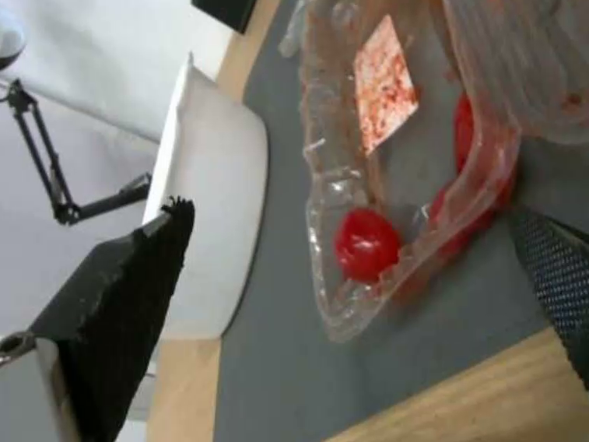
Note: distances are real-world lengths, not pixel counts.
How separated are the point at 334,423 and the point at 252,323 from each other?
154 mm

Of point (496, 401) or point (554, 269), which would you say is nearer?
point (554, 269)

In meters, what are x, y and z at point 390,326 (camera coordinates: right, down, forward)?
(0.047, 0.038, 0.182)

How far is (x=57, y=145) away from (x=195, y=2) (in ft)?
1.821

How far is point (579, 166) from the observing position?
0.115 metres

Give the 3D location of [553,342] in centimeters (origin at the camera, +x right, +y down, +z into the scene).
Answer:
(8.2, 2.9, 11.4)

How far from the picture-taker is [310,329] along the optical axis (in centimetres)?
25.1

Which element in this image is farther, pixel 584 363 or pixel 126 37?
pixel 126 37

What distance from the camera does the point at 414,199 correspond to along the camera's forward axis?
18.1cm

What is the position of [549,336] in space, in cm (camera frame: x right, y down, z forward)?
(8.1, 2.8, 11.5)

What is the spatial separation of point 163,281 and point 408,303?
112 millimetres

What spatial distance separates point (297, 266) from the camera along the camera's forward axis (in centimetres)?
28.7

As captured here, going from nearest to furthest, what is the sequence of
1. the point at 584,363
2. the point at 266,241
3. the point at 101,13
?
the point at 584,363 < the point at 266,241 < the point at 101,13

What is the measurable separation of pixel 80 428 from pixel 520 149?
0.478 feet

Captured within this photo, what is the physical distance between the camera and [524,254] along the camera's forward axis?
11.2 cm

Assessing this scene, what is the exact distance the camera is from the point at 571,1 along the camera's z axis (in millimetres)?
124

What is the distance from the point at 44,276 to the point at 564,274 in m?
1.282

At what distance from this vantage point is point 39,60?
2.822ft

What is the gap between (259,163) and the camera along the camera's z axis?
1.141 feet

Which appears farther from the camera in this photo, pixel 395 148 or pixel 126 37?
pixel 126 37

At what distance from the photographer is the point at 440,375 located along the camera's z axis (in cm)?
15.1

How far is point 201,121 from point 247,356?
0.161 metres

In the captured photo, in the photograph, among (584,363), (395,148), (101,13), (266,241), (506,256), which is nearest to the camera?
(584,363)
